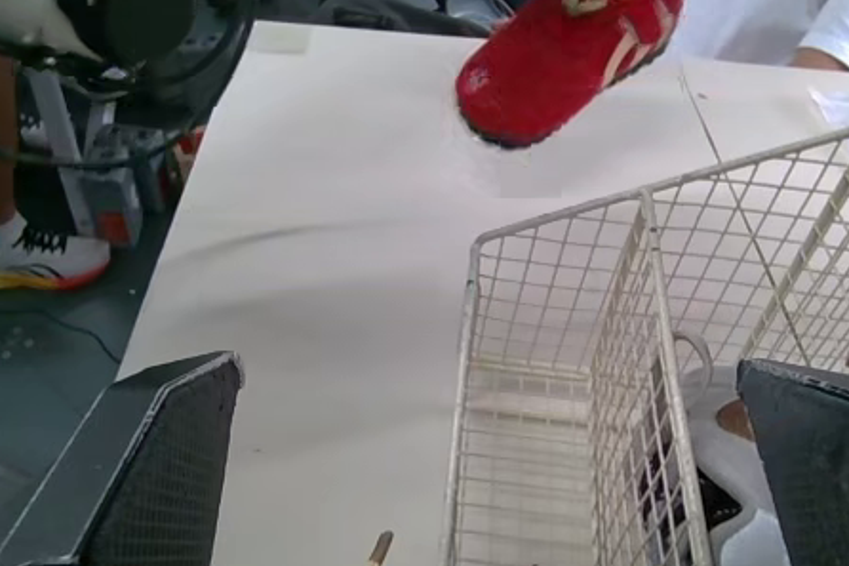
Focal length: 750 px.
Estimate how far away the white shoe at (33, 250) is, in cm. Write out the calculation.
True size ≈ 10.7 cm
Endpoints: (33, 227), (33, 288)
Size in pixels = 288 − 227 = 61 px
Depth = focal length × true size / size in pixels = 750 × 10.7 / 61 = 131.6 cm
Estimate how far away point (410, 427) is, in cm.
36.2
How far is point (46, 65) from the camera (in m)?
0.322
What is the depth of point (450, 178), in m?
0.502
